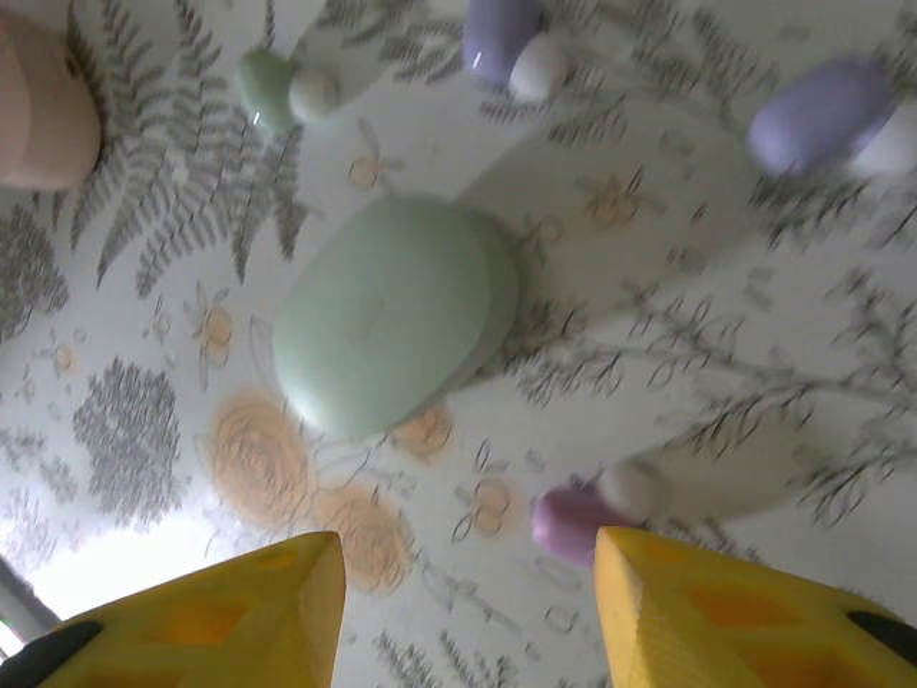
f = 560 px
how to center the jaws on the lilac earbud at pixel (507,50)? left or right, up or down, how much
Slide 0.009 m right and 0.078 m up.
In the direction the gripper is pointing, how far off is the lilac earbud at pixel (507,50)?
Roughly 0.059 m.
